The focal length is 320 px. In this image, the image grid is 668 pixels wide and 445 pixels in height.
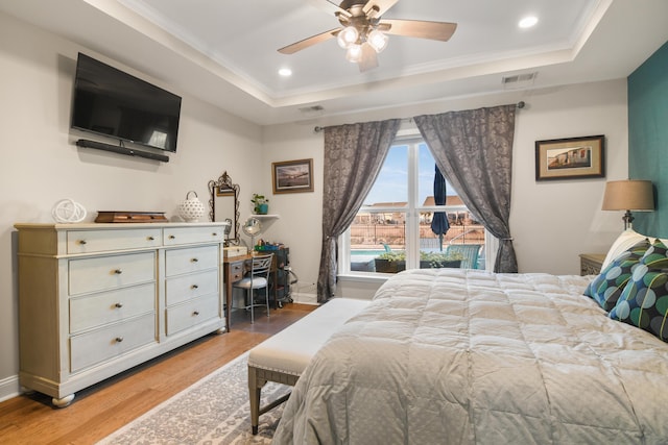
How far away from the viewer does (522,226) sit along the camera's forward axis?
354cm

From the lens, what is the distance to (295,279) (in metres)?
4.61

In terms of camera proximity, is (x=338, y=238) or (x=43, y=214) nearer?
(x=43, y=214)

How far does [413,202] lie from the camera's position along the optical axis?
13.5 feet

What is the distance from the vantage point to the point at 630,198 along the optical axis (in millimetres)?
2633

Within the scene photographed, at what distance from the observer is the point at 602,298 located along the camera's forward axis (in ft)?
5.55

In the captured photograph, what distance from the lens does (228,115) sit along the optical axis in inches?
164

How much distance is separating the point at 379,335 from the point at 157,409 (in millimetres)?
1646

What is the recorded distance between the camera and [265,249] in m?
4.32

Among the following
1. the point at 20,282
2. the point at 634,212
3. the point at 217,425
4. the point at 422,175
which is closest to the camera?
the point at 217,425

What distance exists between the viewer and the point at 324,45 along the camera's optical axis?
114 inches

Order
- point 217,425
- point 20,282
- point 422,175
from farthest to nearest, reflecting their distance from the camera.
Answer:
point 422,175, point 20,282, point 217,425

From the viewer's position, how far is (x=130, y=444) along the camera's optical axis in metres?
1.69

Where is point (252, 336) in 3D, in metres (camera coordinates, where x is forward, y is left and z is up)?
(3.30, 0.85, -1.18)

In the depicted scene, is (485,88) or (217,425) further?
(485,88)

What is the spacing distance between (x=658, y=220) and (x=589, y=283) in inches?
53.5

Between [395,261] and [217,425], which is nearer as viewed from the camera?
[217,425]

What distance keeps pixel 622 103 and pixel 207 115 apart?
14.6ft

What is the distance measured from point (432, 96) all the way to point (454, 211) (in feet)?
4.55

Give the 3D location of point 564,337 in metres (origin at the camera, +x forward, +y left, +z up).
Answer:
(1.27, -0.92, -0.46)

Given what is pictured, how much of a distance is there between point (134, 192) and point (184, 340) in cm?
146

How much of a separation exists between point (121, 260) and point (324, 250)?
2432 millimetres

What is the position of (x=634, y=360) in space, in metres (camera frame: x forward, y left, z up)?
(1.05, -0.99, -0.45)
